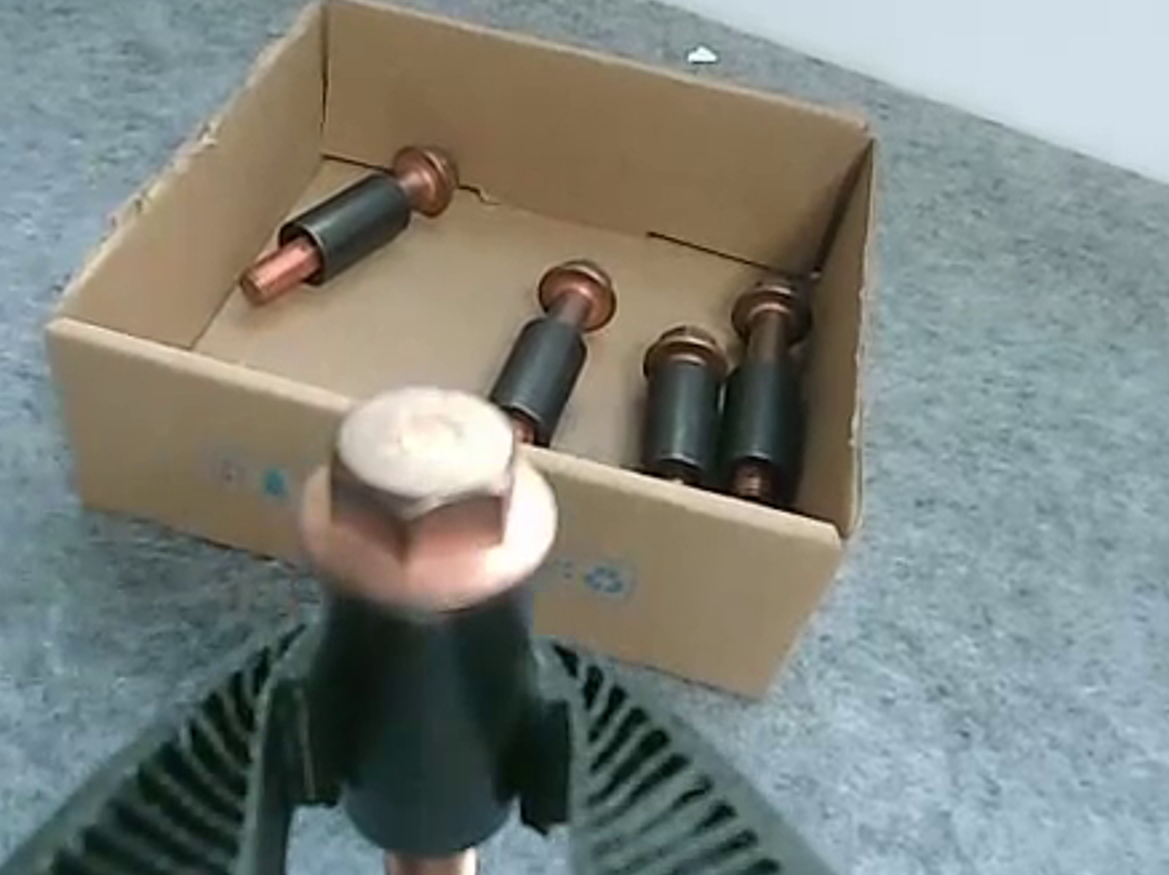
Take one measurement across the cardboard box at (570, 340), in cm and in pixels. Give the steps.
Real size ≈ 15.8 cm
Endpoints: (120, 212), (854, 421)
Size in the image = √((854 - 120)² + (421 - 212)²) = 763 px
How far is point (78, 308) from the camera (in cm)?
23.6
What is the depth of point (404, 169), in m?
0.337
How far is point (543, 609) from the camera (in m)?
0.242
